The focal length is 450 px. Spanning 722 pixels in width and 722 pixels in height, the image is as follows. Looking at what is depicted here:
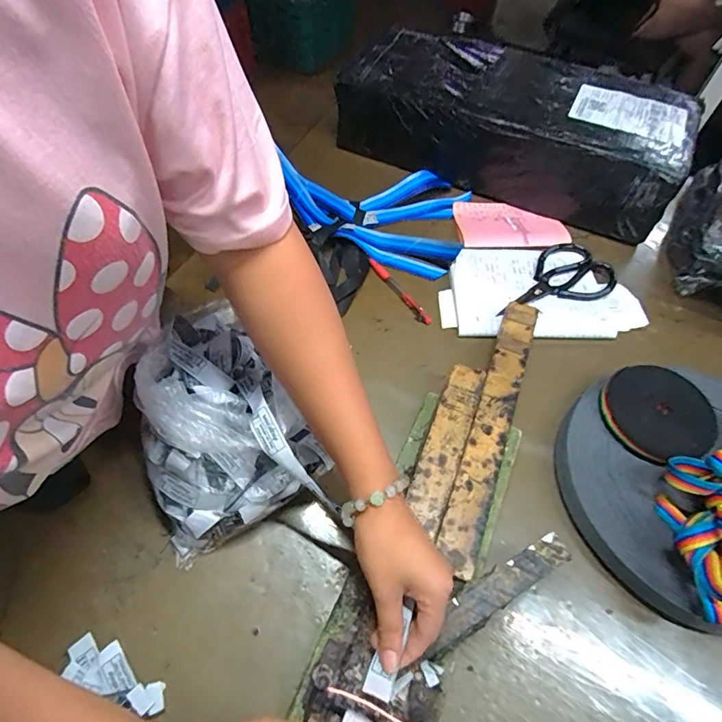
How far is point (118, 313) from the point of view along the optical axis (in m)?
0.283

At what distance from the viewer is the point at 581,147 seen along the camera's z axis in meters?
0.606

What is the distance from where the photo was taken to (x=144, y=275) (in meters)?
0.284

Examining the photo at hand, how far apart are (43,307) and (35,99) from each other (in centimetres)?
9.6

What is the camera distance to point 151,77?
21.4cm

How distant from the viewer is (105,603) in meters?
0.407

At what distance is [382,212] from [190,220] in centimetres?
44.0

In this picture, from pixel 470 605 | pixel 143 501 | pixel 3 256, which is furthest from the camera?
pixel 143 501

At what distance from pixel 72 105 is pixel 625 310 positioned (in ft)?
2.029

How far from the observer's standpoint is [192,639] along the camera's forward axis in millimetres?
394

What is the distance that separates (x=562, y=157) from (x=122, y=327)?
1.968 ft

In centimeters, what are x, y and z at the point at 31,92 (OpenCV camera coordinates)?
(-13.4, -10.9, 18.4)

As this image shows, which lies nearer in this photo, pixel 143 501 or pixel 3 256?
pixel 3 256

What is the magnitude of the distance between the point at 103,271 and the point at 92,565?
32.2 centimetres

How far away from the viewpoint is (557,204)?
2.216ft

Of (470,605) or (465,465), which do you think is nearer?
(470,605)

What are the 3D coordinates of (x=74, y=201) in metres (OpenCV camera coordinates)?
(-0.133, -0.074, 0.209)

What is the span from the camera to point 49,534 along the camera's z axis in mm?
433

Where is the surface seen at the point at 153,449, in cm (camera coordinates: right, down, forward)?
(-18.6, 7.9, 40.4)

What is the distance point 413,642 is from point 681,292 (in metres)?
0.576

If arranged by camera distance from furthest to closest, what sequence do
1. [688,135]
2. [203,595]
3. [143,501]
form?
1. [688,135]
2. [143,501]
3. [203,595]

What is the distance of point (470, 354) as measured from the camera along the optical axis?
1.845ft

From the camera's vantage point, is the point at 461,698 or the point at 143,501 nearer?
the point at 461,698
